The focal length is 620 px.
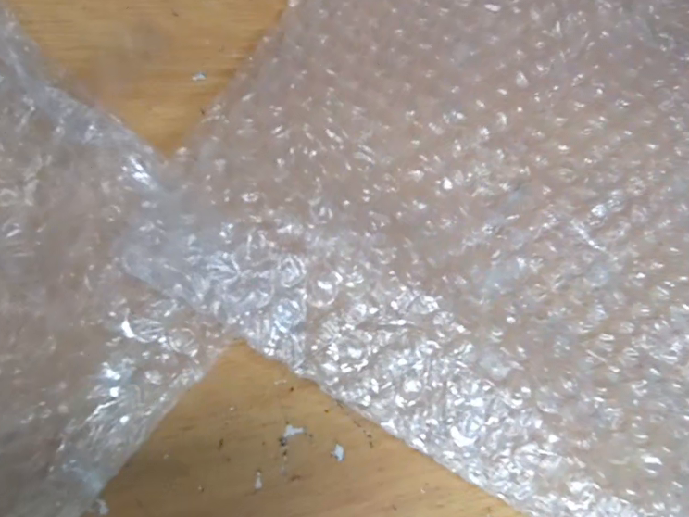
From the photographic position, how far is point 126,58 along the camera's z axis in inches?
7.57

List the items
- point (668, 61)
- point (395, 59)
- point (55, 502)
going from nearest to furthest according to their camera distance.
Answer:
point (55, 502) < point (395, 59) < point (668, 61)

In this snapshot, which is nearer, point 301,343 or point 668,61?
point 301,343

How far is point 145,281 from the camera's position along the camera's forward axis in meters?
0.17

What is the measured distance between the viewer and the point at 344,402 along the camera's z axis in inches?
7.01

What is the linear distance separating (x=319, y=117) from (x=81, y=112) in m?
0.07

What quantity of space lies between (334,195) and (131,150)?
6.1cm

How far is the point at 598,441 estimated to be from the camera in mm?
200

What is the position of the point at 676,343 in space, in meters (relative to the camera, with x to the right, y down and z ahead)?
(0.116, 0.029, 0.221)

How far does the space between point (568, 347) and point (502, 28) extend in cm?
11.4

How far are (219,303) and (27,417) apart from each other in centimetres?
5.7

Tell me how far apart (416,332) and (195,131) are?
8.8 cm

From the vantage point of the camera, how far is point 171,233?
0.583 feet

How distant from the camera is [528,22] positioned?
9.81 inches

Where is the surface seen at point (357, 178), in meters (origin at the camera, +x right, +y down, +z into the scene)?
(0.004, -0.023, 0.203)

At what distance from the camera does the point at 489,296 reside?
0.20 metres

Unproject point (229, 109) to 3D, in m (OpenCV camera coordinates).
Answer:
(-0.036, -0.042, 0.197)

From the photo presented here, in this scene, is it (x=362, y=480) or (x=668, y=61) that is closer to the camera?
(x=362, y=480)

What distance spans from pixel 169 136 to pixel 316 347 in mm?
73

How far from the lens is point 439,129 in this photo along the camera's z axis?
219 millimetres

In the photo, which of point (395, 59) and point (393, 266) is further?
point (395, 59)

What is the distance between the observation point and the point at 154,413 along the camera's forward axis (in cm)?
16.0

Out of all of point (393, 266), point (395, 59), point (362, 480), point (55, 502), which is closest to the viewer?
point (55, 502)
